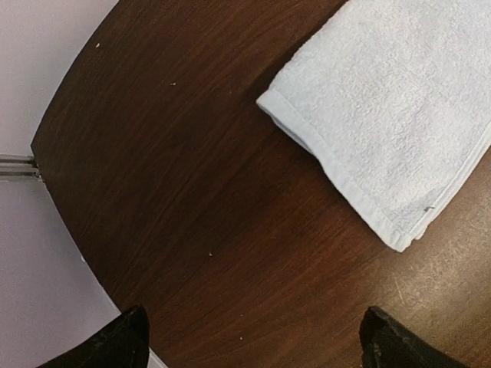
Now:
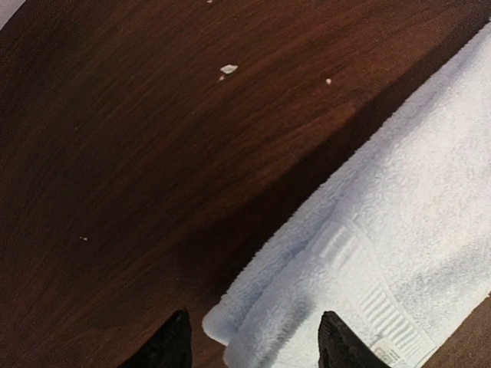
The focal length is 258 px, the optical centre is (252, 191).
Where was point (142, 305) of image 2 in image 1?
[205, 116]
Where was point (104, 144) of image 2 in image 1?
[191, 32]
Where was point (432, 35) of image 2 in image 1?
out of view
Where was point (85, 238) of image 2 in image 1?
[174, 83]
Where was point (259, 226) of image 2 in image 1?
[279, 52]
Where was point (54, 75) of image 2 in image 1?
[159, 11]
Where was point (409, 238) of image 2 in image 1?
[381, 43]
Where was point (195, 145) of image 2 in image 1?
[240, 21]
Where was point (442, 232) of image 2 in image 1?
[414, 42]
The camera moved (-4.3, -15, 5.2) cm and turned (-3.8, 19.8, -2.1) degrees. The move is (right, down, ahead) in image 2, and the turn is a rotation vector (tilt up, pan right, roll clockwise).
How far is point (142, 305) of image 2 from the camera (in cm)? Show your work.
Match in image 1: (205, 116)
Lens distortion: too large to triangulate
Depth ≈ 13.5 cm
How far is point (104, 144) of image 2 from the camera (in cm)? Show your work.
Match in image 1: (191, 32)
Lens distortion: too large to triangulate
Depth ≈ 12.6 cm
